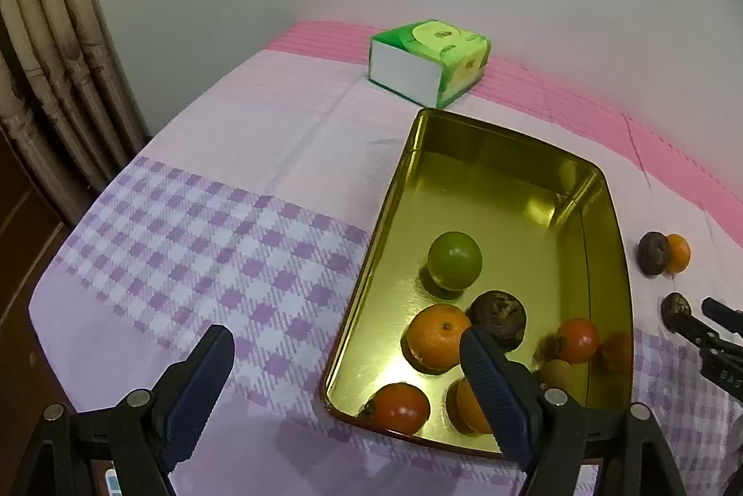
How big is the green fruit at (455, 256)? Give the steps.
Actual size ≈ 3.7 cm
Edge pixels: (447, 290), (462, 232)
Size in the image = √((462 - 447)² + (290 - 232)²) = 60 px
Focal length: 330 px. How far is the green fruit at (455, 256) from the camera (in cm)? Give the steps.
Depth = focal length · actual size / size in the image = 330 · 3.7 / 60 = 20.4 cm
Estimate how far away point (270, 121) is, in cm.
31.6
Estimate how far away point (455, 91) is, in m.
0.33
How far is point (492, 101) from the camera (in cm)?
35.8
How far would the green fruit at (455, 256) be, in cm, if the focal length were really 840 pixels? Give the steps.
Depth = focal length · actual size / size in the image = 840 · 3.7 / 60 = 51.8 cm
